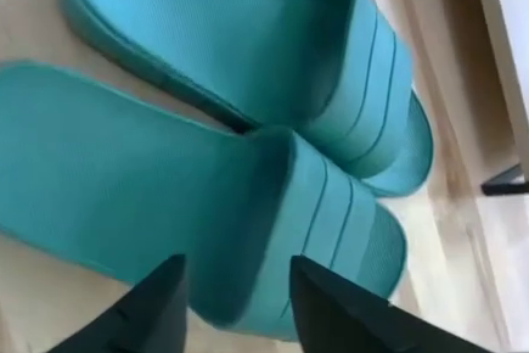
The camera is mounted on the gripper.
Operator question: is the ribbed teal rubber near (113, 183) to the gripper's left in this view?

yes

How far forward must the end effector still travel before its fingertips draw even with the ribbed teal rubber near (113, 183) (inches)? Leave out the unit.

3.1

